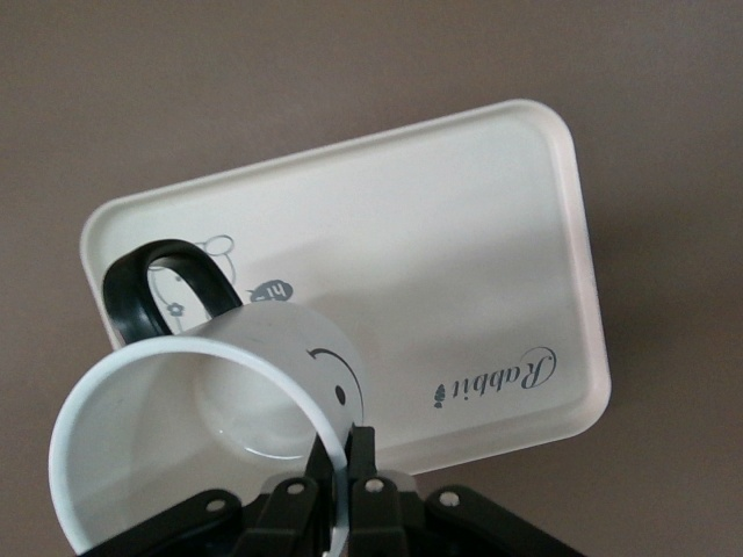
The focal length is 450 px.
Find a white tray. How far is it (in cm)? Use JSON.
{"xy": [434, 234], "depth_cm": 28.3}
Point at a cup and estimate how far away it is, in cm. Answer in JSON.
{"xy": [223, 403], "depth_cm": 22.0}
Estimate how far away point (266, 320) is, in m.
0.169
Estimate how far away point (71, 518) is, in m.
0.155
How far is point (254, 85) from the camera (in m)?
0.268
